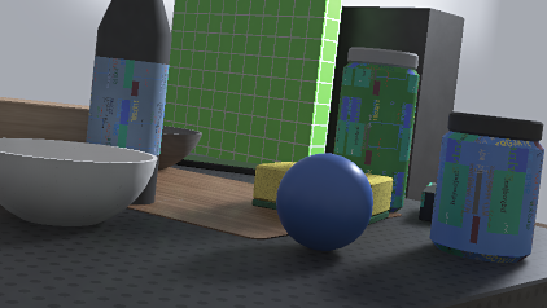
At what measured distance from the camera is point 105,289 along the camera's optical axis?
390 millimetres

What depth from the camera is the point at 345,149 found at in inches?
29.05

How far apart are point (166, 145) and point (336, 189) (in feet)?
1.19

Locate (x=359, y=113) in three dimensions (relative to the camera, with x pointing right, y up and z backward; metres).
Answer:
(0.081, 0.038, -0.728)

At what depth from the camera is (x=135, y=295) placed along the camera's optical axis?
384 mm

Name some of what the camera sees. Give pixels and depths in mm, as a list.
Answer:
- bottle (134, 53): 616 mm
- bowl (61, 180): 493 mm
- jar (379, 114): 722 mm

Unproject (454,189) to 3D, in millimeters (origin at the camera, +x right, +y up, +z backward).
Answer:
(132, -26, -570)

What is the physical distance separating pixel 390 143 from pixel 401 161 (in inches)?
0.88

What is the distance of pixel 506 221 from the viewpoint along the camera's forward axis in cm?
55.7

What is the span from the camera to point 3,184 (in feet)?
1.64

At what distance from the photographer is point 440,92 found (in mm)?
1970

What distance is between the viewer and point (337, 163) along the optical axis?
52.0 cm

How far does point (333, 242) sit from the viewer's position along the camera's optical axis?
0.52m

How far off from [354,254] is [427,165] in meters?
1.47
